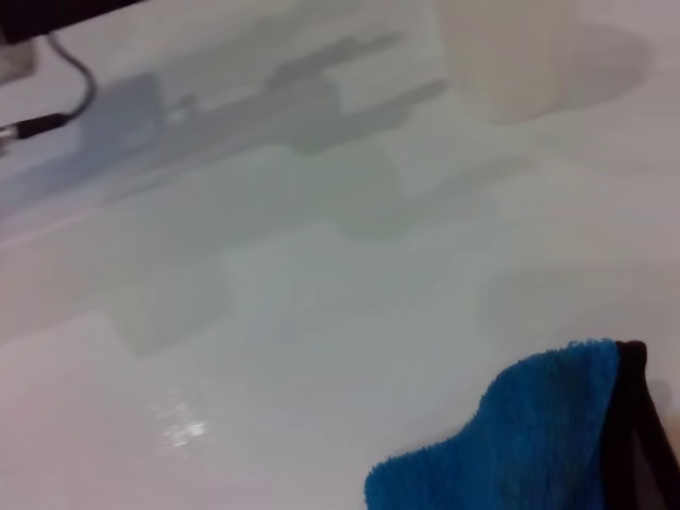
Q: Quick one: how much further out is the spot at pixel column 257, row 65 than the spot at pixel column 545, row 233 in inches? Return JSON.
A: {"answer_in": 4.8}
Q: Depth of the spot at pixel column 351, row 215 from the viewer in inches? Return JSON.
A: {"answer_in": 12.1}
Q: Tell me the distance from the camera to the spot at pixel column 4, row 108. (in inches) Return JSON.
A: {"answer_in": 16.2}
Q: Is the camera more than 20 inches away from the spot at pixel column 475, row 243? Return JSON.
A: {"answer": false}
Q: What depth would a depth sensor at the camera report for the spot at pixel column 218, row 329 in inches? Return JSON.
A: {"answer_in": 11.1}
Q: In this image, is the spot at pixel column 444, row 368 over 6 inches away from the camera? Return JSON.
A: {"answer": true}
